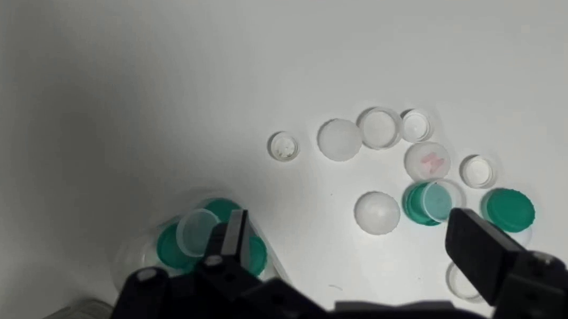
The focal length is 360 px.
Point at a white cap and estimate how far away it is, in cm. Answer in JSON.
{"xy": [376, 212], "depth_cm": 33.5}
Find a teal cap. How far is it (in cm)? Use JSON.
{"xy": [510, 209], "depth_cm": 33.9}
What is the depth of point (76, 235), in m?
0.328
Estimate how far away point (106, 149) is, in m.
0.335
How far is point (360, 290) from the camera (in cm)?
33.8
